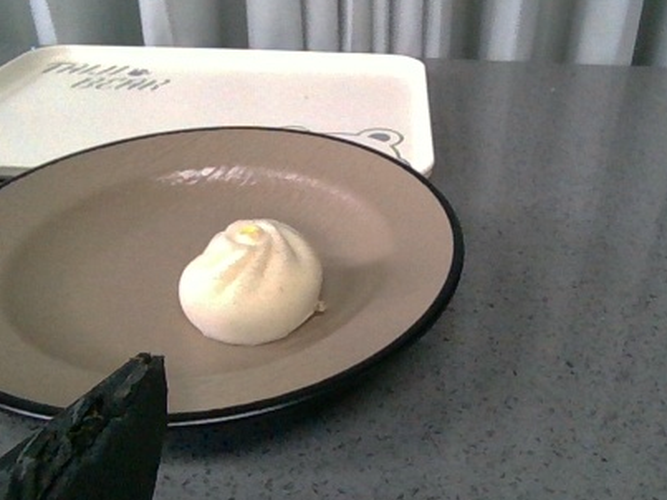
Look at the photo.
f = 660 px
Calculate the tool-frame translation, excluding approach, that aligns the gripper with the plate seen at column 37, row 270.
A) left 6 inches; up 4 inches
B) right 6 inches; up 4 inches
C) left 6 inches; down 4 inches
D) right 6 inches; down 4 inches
C) left 6 inches; down 4 inches
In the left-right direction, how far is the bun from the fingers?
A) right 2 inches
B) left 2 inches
B) left 2 inches
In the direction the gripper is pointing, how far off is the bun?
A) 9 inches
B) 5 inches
B) 5 inches
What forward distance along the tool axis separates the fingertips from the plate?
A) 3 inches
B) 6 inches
B) 6 inches
